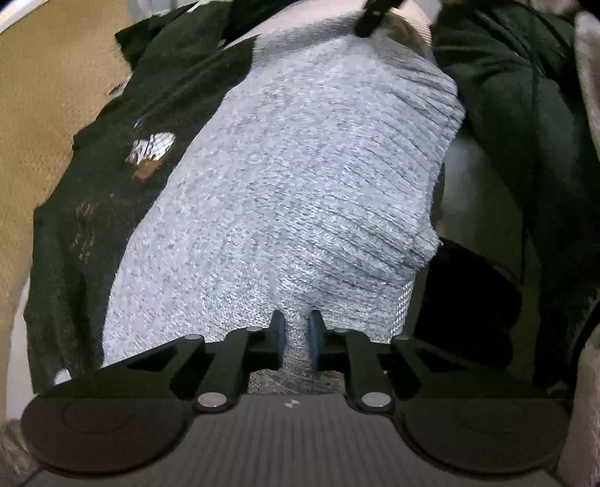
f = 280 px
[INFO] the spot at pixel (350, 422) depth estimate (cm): 5.6
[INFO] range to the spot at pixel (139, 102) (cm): 34.6
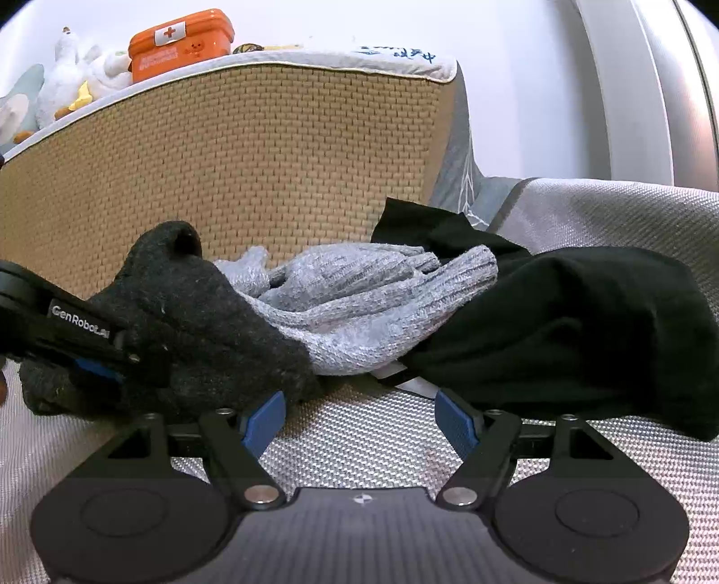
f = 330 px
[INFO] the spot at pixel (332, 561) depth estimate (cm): 4.5
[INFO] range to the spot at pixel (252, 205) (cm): 48.9
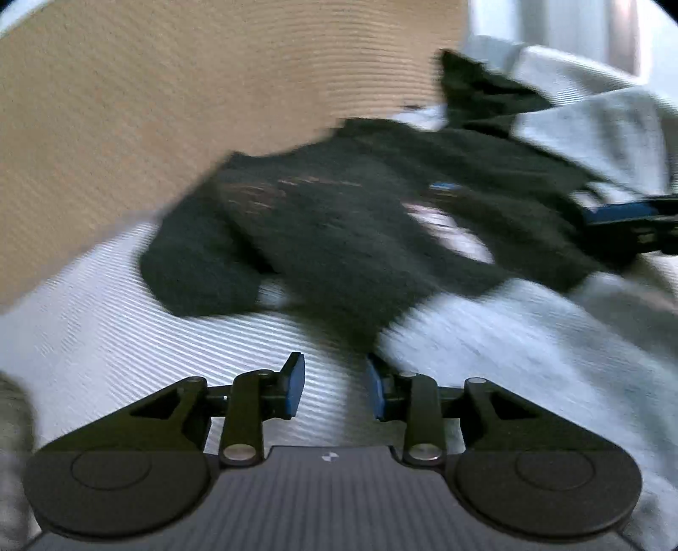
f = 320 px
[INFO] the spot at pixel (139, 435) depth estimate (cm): 6.1
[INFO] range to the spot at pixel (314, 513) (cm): 4.8
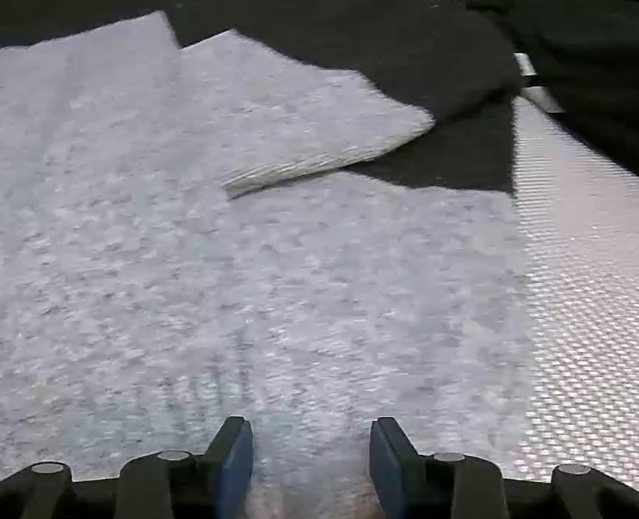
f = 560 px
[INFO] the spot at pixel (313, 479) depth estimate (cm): 18.8
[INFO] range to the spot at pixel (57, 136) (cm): 30.8
